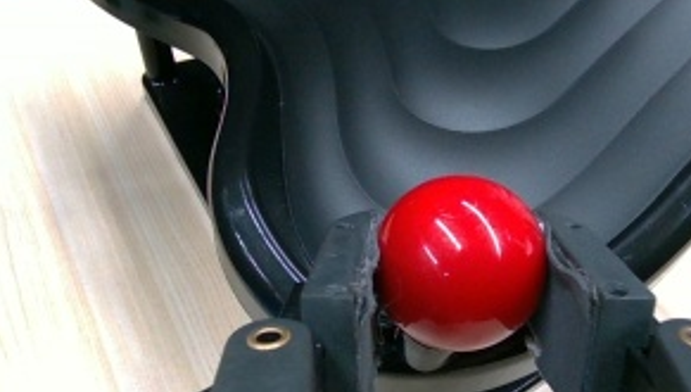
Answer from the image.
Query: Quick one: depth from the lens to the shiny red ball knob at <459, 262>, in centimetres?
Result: 8 cm or so.
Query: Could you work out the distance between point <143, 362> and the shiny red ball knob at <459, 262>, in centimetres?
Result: I get 19 cm.
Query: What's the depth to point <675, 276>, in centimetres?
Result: It's about 27 cm away.
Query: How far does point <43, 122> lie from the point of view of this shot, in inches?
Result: Point <43, 122> sits about 13 in away.
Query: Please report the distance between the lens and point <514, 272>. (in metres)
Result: Its depth is about 0.08 m.
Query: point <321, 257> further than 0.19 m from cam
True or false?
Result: False.
